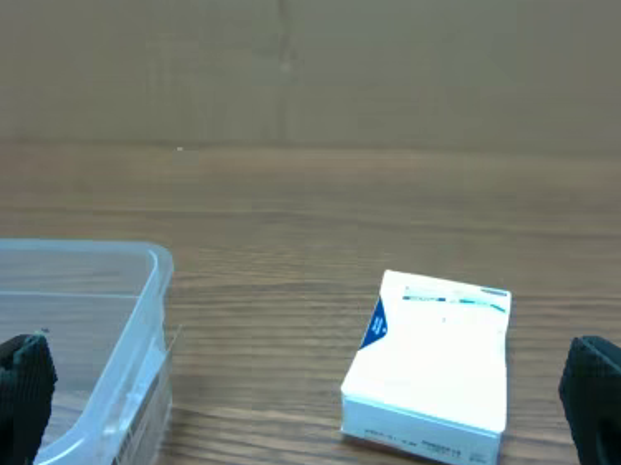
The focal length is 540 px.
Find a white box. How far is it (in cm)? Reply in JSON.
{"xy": [424, 388], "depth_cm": 27.3}
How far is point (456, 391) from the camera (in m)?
0.270
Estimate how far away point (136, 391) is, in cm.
22.9
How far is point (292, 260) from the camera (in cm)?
44.2
